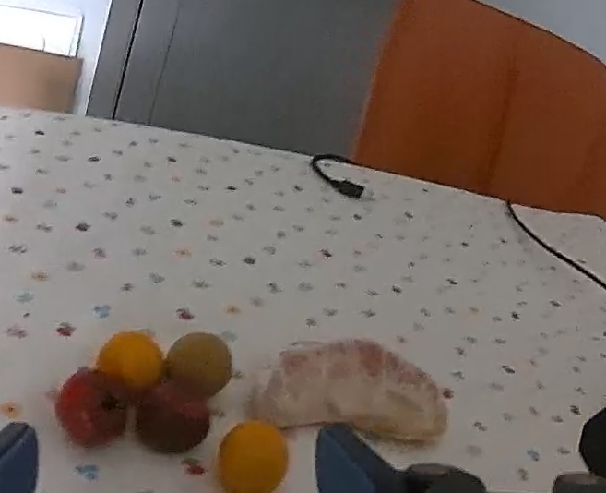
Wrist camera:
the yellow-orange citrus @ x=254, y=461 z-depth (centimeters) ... 21.4
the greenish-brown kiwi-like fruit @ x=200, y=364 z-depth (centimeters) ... 24.7
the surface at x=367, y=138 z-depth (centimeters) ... 71.0
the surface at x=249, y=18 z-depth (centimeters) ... 166.0
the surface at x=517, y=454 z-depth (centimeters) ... 29.6
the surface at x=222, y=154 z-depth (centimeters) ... 48.6
